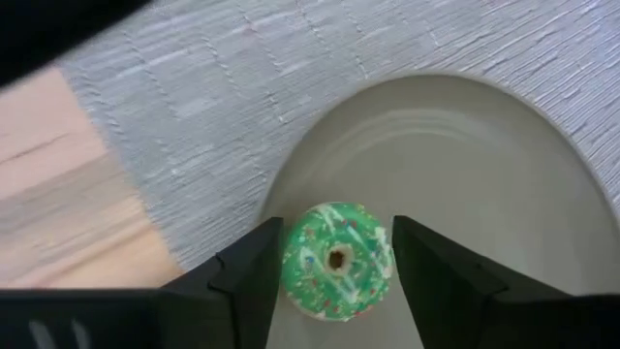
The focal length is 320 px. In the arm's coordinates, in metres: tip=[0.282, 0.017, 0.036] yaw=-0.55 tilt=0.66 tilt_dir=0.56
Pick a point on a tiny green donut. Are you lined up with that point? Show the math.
Tiny green donut: at (339, 257)
Going straight down, the gripper lands at: (321, 235)
Offset right in the image ~ 0.009 m
Offset up in the image ~ -0.009 m
Image right, in the arm's axes = (cos(yaw), sin(yaw)) = (cos(-0.55), sin(-0.55)) = (0.853, -0.523)
Image up, in the arm's axes = (-sin(yaw), cos(yaw)) = (0.523, 0.853)
Move = offset right * image right + offset up * image up = 0.009 * (0.853, -0.523) + (-0.009) * (0.523, 0.853) = (0.003, -0.012) m
Goal = tip + move = (0.282, 0.017) + (0.003, -0.012) = (0.285, 0.005) m
Length of the move = sqrt(0.003**2 + (-0.012)**2) = 0.012 m
Lined up (within 0.02 m)? 0.012 < 0.02, so yes
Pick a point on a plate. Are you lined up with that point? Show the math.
Plate: at (433, 149)
Going straight down, the gripper lands at: (321, 235)
Offset right in the image ~ 0.068 m
Offset up in the image ~ 0.046 m
Image right, in the arm's axes = (cos(yaw), sin(yaw)) = (cos(-0.55), sin(-0.55)) = (0.853, -0.523)
Image up, in the arm's axes = (-sin(yaw), cos(yaw)) = (0.523, 0.853)
Move = offset right * image right + offset up * image up = 0.068 * (0.853, -0.523) + 0.046 * (0.523, 0.853) = (0.082, 0.004) m
Goal = tip + move = (0.282, 0.017) + (0.082, 0.004) = (0.364, 0.021) m
Length of the move = sqrt(0.082**2 + 0.004**2) = 0.082 m
Lined up (within 0.02 m)? 0.082 >= 0.02, so no
